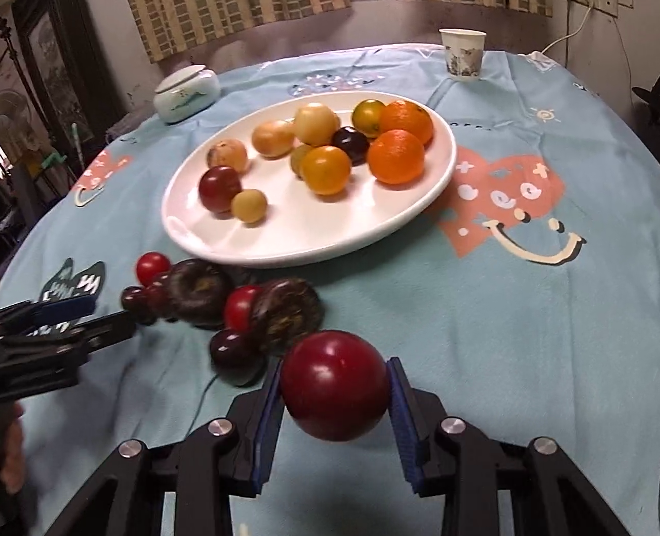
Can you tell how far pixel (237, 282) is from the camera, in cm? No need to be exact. Close to 21 centimeters.
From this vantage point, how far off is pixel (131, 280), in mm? 242 millimeters from the camera.
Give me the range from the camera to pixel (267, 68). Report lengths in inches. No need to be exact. It's 23 inches away.
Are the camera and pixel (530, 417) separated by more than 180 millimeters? No.
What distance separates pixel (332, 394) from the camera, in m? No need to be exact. I'd estimate 0.09 meters.
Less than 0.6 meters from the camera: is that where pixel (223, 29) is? No.
